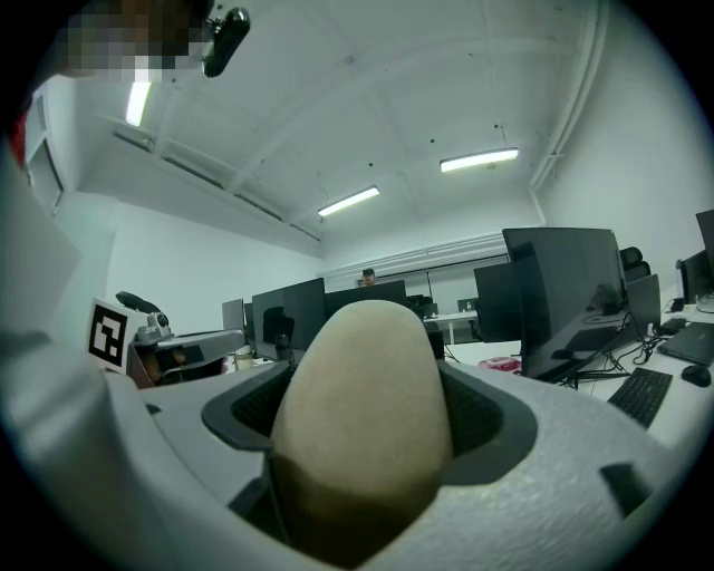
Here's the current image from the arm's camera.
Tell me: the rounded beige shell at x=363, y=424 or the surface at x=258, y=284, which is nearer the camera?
The rounded beige shell at x=363, y=424
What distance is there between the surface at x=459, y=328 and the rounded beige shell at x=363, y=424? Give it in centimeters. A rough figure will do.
Around 369 cm
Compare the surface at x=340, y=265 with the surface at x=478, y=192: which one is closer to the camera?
The surface at x=478, y=192
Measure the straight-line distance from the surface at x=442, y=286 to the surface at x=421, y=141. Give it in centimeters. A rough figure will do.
Around 280 cm
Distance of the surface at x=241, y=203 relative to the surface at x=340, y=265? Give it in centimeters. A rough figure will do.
Around 270 cm
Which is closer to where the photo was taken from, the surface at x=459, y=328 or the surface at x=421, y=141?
The surface at x=421, y=141
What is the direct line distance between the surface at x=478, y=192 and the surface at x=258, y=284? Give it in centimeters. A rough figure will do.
Around 471 cm
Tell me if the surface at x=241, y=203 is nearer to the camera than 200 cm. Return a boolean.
False
